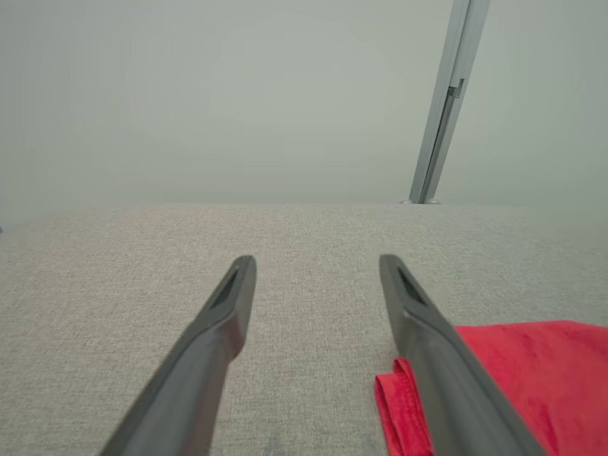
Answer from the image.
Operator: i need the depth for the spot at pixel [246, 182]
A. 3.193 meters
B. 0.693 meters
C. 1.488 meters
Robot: B. 0.693 meters
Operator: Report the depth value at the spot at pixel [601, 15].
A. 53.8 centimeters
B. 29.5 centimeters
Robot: A. 53.8 centimeters
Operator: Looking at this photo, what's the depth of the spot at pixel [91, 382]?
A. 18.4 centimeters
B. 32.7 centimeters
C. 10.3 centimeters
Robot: A. 18.4 centimeters
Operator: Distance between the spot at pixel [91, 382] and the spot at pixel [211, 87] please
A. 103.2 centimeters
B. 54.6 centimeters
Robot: B. 54.6 centimeters
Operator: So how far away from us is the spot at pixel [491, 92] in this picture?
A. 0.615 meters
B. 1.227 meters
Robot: A. 0.615 meters
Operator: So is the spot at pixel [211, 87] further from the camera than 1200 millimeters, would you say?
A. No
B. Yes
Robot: A. No
